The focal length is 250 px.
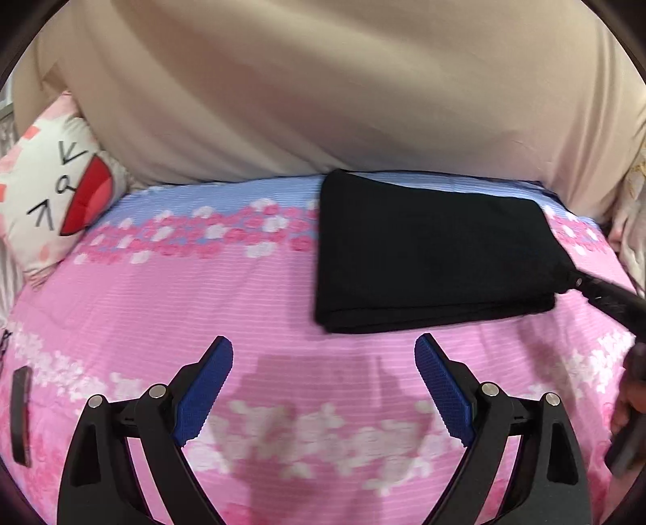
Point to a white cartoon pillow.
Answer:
(56,189)

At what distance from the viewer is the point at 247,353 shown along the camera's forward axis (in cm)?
20.3

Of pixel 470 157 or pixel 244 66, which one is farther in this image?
pixel 470 157

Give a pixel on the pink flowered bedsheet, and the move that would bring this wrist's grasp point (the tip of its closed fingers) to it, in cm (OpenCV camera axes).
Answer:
[201, 299], offset (-13.3, -0.4, 11.7)

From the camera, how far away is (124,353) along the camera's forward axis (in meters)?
0.191

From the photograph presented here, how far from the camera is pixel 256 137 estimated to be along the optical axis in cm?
35.2

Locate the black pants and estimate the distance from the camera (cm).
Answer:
(427, 254), 22.8 cm

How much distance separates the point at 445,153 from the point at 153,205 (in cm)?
55.1

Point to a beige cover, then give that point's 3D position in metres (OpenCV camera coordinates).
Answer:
(323, 89), at (-0.002, -0.232, 0.258)

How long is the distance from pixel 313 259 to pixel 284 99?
8.82 inches

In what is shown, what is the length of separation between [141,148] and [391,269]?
50.6cm

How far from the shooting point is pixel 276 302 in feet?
0.802

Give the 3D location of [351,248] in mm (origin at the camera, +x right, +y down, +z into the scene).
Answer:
(26, -22, 238)

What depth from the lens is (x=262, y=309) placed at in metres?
0.238

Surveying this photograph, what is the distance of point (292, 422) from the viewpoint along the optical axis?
160 millimetres

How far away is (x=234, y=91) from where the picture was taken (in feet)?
0.887

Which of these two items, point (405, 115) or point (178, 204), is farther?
point (178, 204)

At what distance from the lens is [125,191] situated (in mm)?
440

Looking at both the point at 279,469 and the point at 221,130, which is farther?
the point at 221,130

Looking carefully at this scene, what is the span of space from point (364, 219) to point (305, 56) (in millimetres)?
218

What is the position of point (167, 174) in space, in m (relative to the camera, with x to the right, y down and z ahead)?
(-0.326, -0.200, 0.417)
